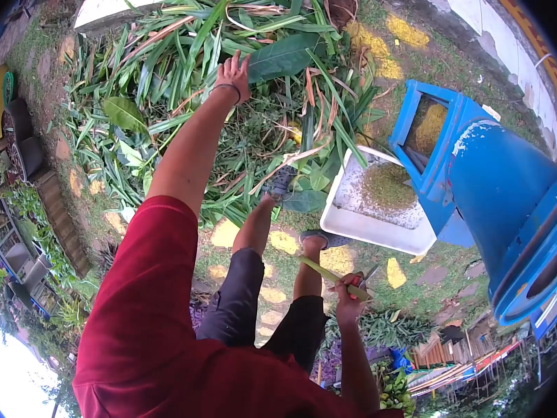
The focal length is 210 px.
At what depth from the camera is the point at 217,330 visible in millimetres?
467

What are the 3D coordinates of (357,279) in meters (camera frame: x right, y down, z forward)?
(0.180, 0.157, 0.439)

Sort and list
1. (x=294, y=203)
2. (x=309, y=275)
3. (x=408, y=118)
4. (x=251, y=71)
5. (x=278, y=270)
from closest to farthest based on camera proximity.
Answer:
1. (x=251, y=71)
2. (x=408, y=118)
3. (x=309, y=275)
4. (x=294, y=203)
5. (x=278, y=270)

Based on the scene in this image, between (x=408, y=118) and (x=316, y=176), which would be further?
(x=316, y=176)

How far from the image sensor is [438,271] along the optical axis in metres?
1.193

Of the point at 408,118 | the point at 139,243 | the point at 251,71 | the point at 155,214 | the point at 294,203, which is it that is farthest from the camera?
the point at 294,203

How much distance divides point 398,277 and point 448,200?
109.8cm

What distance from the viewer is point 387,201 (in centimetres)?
95.2

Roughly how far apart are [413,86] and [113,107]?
1106 millimetres

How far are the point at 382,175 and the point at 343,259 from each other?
60.8 cm

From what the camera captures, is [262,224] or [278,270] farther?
[278,270]

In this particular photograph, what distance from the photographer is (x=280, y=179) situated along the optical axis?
3.037 ft

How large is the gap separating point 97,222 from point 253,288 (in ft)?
5.447

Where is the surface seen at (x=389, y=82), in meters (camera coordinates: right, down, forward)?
(0.449, -0.501, 0.658)

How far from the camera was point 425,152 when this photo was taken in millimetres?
765

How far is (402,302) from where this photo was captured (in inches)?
57.03

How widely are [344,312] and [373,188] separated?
0.673 metres

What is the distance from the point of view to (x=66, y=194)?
124.9 cm

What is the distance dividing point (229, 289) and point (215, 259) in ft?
3.078

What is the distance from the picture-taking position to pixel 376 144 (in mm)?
824

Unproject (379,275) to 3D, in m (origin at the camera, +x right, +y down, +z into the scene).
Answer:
(0.700, 0.451, 1.311)

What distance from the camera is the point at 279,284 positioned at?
1.495 meters

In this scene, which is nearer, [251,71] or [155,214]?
[155,214]
